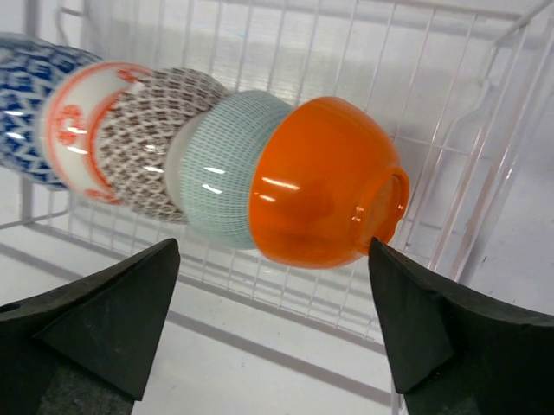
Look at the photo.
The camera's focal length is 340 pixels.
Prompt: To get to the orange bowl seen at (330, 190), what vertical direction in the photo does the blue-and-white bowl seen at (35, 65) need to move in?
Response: down

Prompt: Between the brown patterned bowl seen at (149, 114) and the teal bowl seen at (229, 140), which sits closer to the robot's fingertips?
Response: teal bowl

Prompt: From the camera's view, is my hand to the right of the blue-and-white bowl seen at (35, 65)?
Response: Yes

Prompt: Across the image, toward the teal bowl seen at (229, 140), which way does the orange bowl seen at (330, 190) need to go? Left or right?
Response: left

